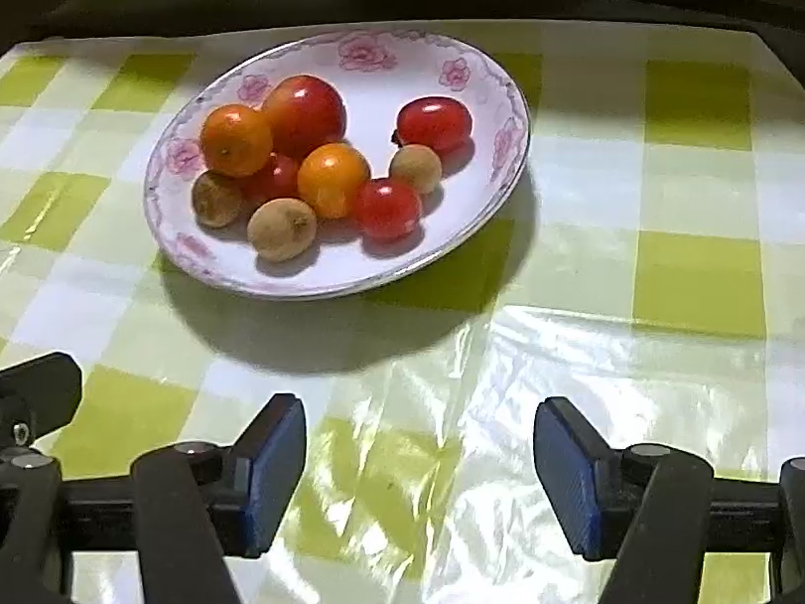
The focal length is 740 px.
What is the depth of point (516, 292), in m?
0.306
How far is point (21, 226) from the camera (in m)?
0.372
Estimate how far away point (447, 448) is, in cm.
26.3
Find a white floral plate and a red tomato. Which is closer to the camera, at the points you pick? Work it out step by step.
White floral plate: pixel (375, 70), depth ≈ 39.4 cm
Red tomato: pixel (442, 123), depth ≈ 34.2 cm
Comparison: 34.2 < 39.4
Closer to the camera: red tomato
